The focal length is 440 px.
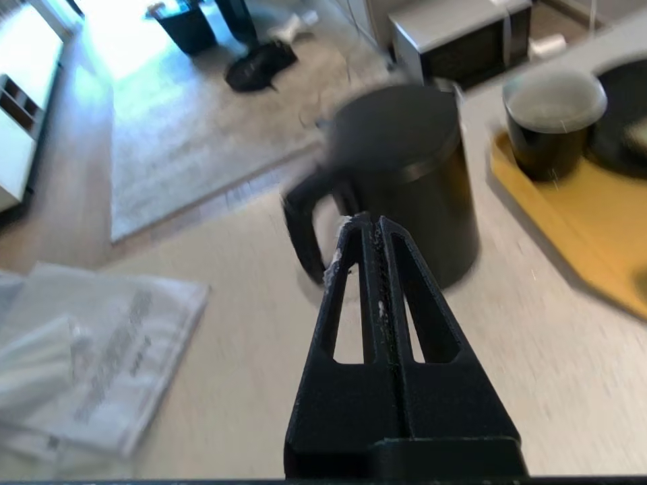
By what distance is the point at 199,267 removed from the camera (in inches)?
24.05

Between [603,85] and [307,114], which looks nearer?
[603,85]

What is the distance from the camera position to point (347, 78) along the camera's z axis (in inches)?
91.33

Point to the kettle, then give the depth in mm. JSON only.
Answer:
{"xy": [404, 172], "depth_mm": 337}

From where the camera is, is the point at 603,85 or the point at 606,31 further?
the point at 606,31

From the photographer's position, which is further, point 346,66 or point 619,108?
point 346,66

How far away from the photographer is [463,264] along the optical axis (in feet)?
1.493

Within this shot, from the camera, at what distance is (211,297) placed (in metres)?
0.573

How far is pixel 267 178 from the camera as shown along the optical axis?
2.055 meters

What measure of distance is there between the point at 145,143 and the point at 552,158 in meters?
2.515

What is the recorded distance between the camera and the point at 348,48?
98.13 inches

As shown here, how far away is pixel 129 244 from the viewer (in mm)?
2079

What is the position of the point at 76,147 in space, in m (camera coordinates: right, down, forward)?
(-1.575, -0.605, 2.790)

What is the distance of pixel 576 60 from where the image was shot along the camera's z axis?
0.612m

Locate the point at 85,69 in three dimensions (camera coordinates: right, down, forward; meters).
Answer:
(-1.885, -1.380, 3.473)

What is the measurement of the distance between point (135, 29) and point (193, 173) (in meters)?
2.169

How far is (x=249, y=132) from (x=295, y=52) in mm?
700

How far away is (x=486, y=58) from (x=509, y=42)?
10.8cm
